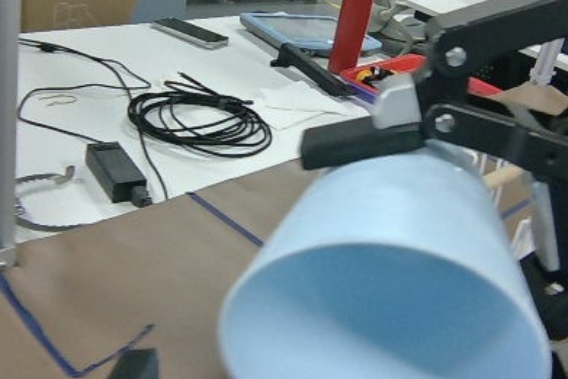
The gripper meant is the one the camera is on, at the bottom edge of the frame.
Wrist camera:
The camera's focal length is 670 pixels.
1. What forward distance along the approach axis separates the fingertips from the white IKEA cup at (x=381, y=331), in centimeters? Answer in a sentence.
Looking down the gripper's axis, the fingertips are behind the white IKEA cup at (x=381, y=331) by 3.9 centimeters.
